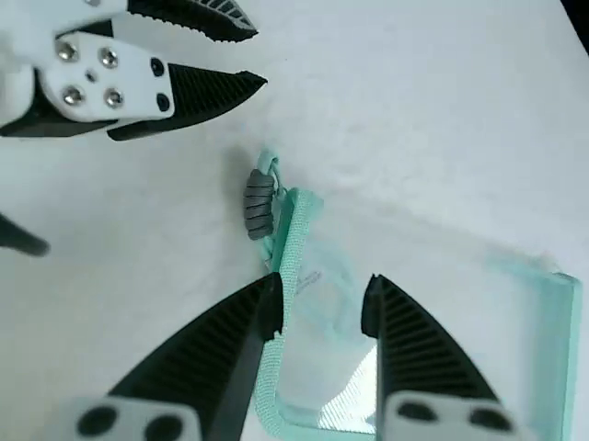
**Question:** Checking: how far is the spot at pixel (101, 43) from my camera right now? Use a full sentence.
**Answer:** The spot at pixel (101, 43) lies at roughly 12 centimeters from the camera.

**Question:** Tell me the distance from the viewpoint to the spot at pixel (489, 91). Use a full sentence.
**Answer:** The spot at pixel (489, 91) appears at a camera distance of 31 centimeters.

**Question:** the depth at the spot at pixel (337, 304)? Use a full sentence.
**Answer:** The spot at pixel (337, 304) sits 24 centimeters from the camera.

**Question:** Tell me the distance between the spot at pixel (327, 223) and the spot at pixel (144, 322). Use a full sentence.
**Answer:** Going straight from the spot at pixel (327, 223) to the spot at pixel (144, 322) covers 11 centimeters.

